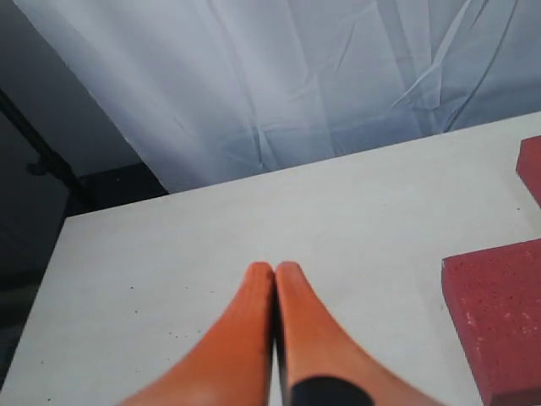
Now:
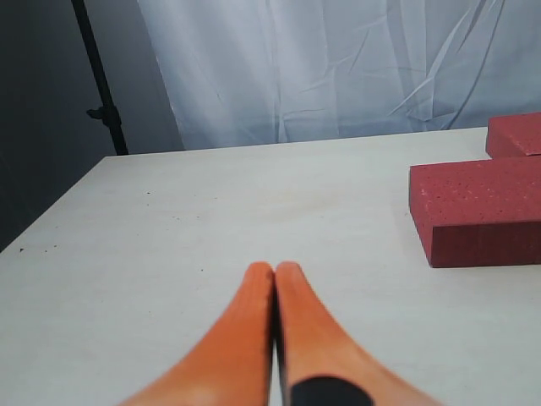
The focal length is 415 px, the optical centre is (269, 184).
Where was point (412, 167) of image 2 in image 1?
[444, 261]
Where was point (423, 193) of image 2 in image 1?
[469, 320]
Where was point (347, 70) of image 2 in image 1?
[332, 73]
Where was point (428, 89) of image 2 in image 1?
[434, 76]
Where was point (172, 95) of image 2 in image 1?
[123, 129]
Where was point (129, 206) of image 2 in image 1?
[114, 315]
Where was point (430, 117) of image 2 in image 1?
[438, 104]
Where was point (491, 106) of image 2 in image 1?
[511, 82]
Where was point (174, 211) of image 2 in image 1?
[168, 321]
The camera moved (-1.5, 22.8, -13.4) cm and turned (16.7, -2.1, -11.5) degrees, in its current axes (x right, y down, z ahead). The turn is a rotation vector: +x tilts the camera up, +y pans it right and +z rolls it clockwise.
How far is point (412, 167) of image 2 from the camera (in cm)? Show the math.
Match in image 1: (444, 261)
Lens distortion: small
Without the rotation = (444, 261) rotated by (-16.7, 2.1, 11.5) degrees = (450, 441)
Disparity in y = 441 - 167 = 274 px
Pixels from centre = 441 - 184 = 257 px
Depth = (focal length · move down - pixels from centre · move ahead) / disparity = (415 · 22.8 - 257 · (-13.4)) / 274 = (9462 - (-3443.8)) / 274 = 12905.8 / 274 = 47.1 cm
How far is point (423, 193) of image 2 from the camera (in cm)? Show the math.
Match in image 1: (469, 320)
Lens distortion: small
Without the rotation = (469, 320) rotated by (-16.7, 2.1, 11.5) degrees = (474, 527)
Disparity in y = 527 - 193 = 334 px
Pixels from centre = 527 - 184 = 343 px
Depth = (focal length · move down - pixels from centre · move ahead) / disparity = (415 · 22.8 - 343 · (-13.4)) / 334 = (9462 - (-4596.2)) / 334 = 14058.2 / 334 = 42.1 cm
